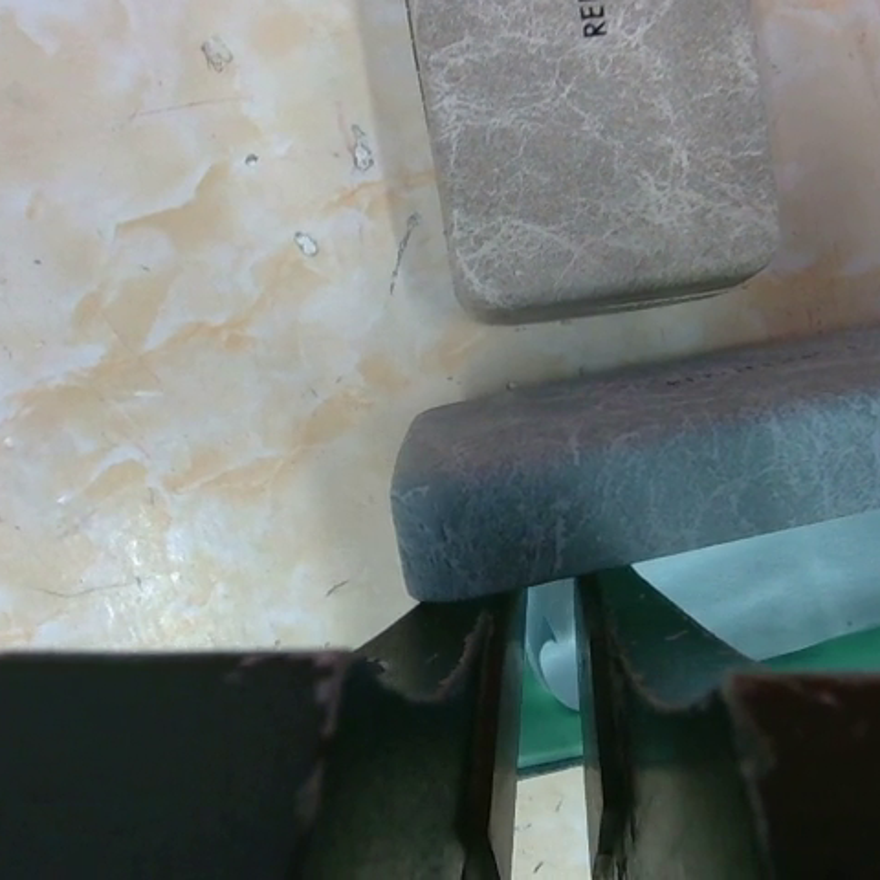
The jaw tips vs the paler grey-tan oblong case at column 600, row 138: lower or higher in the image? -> Lower
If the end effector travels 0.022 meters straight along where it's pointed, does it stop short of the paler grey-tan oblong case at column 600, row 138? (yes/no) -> Yes
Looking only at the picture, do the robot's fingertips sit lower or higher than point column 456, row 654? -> Higher
